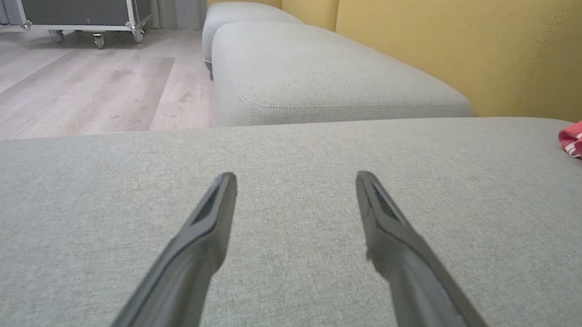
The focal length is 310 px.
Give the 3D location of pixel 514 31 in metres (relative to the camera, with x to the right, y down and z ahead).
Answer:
(0.481, -0.284, 0.631)

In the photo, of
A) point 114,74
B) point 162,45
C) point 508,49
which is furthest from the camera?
point 162,45

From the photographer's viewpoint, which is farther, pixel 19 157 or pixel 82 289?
pixel 19 157

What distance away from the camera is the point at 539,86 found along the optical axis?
632mm

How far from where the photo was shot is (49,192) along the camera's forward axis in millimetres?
235

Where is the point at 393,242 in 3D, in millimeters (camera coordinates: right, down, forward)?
(25, 20, 76)

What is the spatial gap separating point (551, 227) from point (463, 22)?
0.71 m

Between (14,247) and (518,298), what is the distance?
30.7 cm

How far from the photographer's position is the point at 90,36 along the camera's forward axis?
8.149 feet

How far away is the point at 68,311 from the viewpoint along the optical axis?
0.503ft

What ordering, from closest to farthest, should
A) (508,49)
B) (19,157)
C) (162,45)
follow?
1. (19,157)
2. (508,49)
3. (162,45)

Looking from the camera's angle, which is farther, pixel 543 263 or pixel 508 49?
pixel 508 49

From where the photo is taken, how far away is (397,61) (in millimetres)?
890

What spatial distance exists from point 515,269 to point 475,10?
753 millimetres

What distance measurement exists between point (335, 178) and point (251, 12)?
185.0 centimetres

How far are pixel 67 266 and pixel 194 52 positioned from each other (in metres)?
2.36

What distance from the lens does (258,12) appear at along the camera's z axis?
6.142ft

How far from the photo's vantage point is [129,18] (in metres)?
2.13

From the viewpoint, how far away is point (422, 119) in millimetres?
452

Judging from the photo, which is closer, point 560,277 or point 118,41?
point 560,277

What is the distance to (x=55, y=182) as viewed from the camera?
0.806ft

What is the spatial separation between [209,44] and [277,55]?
3.219 ft

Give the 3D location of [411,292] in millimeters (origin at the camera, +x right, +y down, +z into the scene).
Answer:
(26, 28, 66)
